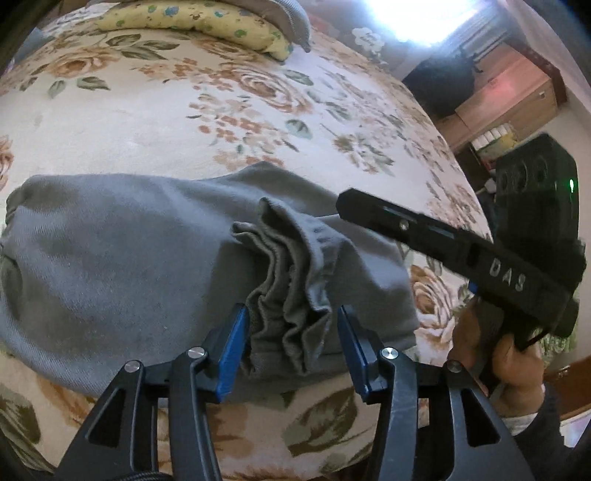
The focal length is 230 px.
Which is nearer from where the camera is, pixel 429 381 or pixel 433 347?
pixel 429 381

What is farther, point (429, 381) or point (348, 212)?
point (348, 212)

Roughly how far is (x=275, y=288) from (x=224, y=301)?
34 millimetres

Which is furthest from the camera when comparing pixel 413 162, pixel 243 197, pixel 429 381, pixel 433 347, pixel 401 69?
pixel 401 69

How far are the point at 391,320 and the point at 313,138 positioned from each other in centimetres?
26.1

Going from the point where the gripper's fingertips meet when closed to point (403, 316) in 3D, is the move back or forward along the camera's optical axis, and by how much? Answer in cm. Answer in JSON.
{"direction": "forward", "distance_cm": 5.5}

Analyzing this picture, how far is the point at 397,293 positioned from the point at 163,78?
39.6cm

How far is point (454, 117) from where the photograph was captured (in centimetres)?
158.4

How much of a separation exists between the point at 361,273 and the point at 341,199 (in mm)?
68

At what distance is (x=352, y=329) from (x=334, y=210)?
0.457ft

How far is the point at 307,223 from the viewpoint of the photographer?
0.476ft

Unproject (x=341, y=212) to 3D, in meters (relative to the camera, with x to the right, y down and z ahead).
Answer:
(0.026, -0.020, 0.120)

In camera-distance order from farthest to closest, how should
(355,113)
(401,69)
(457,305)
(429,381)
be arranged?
(401,69)
(355,113)
(457,305)
(429,381)

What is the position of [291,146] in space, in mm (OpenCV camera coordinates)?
(-1, -131, 268)

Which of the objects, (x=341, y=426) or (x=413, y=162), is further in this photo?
(x=413, y=162)

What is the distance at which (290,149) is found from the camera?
0.868ft

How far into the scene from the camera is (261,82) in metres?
0.31

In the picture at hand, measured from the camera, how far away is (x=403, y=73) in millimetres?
1164

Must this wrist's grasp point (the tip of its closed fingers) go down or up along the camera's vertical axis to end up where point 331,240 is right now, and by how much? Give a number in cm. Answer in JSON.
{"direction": "up", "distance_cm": 4.1}

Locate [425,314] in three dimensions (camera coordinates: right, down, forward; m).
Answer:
(0.176, 0.085, 0.256)

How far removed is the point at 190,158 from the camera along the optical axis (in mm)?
190

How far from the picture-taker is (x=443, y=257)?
85 millimetres

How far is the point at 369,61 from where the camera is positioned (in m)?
1.01

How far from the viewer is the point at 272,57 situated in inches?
14.70

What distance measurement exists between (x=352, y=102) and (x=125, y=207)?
53.8 cm

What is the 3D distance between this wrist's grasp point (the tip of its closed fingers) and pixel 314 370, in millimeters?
54

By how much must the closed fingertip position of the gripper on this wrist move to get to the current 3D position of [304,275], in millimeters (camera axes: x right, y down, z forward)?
(7, -20, 0)
